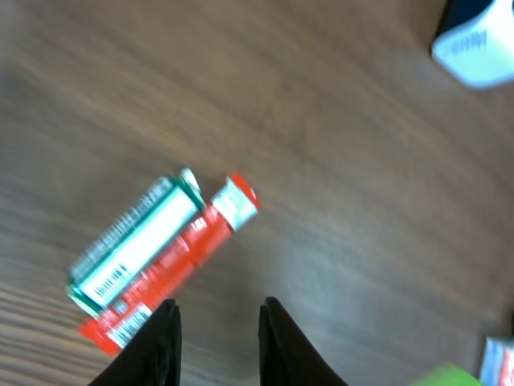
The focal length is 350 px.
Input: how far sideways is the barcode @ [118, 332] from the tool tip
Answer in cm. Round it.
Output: 7 centimetres to the left
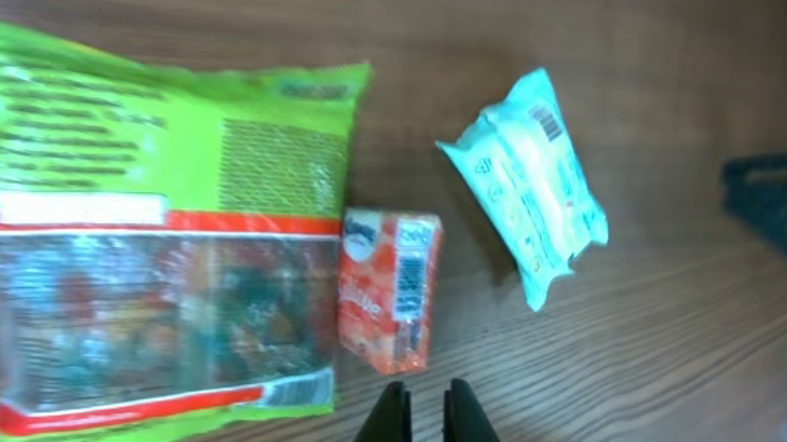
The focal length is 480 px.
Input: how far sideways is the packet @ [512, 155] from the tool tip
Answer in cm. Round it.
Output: 5 centimetres to the right
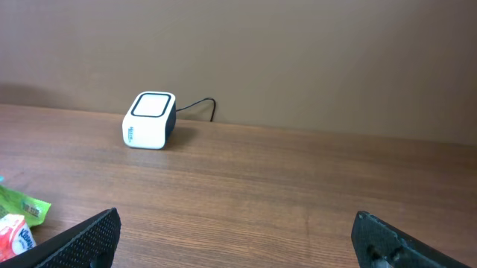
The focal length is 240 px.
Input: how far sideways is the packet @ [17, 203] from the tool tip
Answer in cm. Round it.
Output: 29 centimetres to the left
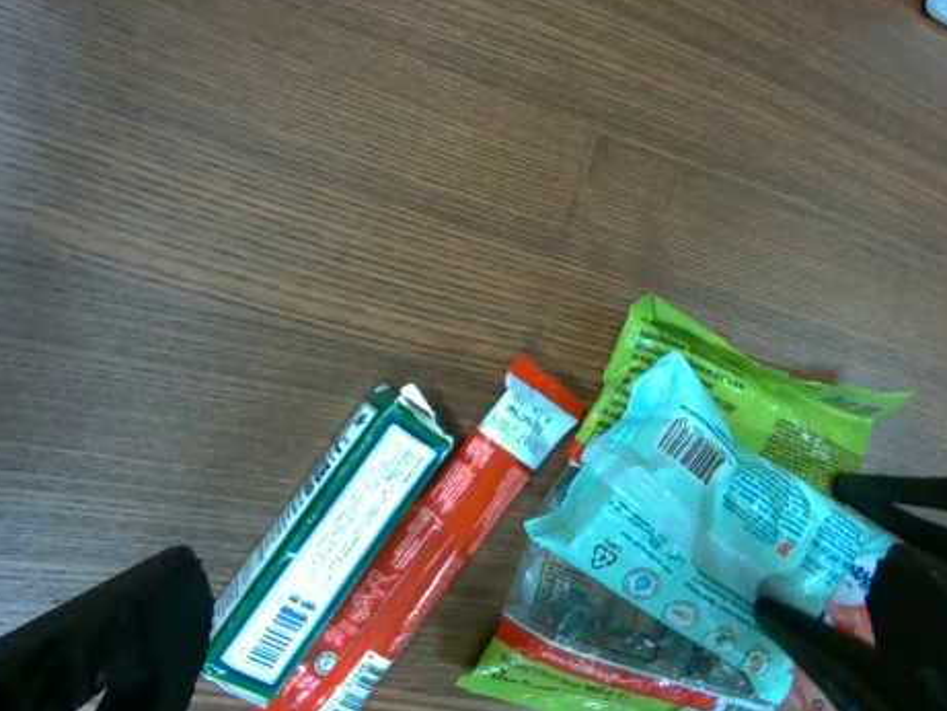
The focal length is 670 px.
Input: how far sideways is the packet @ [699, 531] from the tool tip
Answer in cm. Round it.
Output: 5 centimetres to the right
